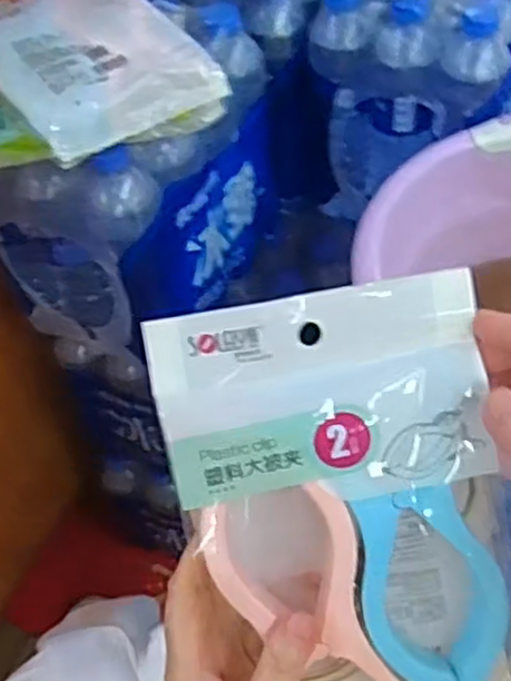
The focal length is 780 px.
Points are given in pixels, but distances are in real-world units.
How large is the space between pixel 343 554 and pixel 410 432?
2.38 inches

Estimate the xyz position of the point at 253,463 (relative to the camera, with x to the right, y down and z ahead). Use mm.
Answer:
(-1, 51, 317)

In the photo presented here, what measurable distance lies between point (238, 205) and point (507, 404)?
1.682 feet

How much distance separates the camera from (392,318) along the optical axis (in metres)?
0.32

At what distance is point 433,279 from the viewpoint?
1.027 ft

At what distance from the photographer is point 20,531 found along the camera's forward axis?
999 millimetres

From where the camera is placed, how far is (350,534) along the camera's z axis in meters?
0.32

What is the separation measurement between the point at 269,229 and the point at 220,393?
565 mm

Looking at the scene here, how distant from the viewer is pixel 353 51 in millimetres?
749

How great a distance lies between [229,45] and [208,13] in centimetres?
2.9

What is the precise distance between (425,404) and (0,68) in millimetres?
430

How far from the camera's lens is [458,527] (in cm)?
32.9

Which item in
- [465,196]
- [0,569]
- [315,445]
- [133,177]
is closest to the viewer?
[315,445]

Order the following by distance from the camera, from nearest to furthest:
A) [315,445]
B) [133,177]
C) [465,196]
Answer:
[315,445]
[133,177]
[465,196]

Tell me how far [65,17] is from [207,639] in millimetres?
480

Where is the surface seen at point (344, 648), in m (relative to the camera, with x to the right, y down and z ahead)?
(0.040, 0.137, 0.328)

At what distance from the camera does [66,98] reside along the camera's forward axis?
1.876 feet

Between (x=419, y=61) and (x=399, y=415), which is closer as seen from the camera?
(x=399, y=415)

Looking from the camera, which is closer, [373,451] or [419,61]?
[373,451]

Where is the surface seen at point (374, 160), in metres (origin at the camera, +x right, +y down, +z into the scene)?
(0.123, -0.177, 0.828)

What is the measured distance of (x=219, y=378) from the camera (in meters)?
0.32

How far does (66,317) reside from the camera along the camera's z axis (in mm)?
784

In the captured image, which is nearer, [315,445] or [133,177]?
[315,445]
